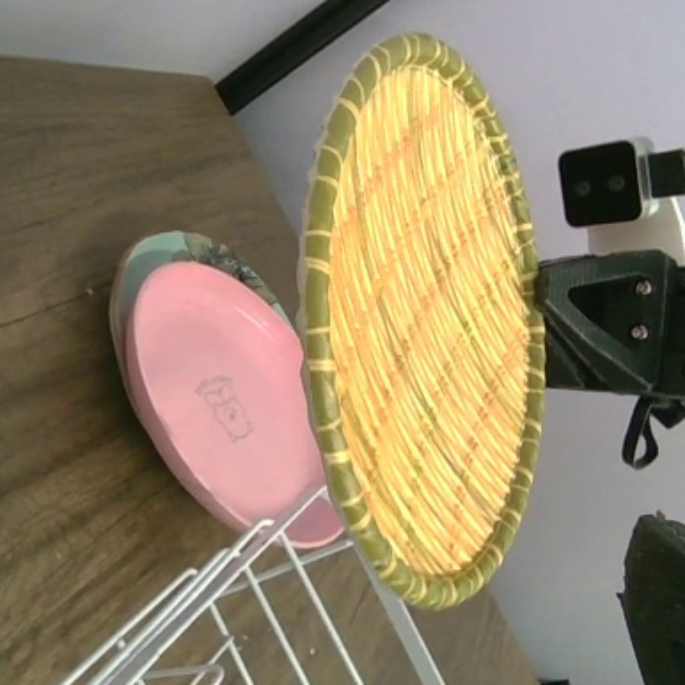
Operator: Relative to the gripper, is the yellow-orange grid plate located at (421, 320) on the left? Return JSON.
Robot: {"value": false}
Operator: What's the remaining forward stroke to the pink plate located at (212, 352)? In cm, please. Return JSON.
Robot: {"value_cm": 33.9}
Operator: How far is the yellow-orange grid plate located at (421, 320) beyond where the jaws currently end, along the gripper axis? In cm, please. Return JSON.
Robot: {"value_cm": 13.7}
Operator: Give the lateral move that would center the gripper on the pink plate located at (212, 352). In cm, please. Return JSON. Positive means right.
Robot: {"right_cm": -5.7}
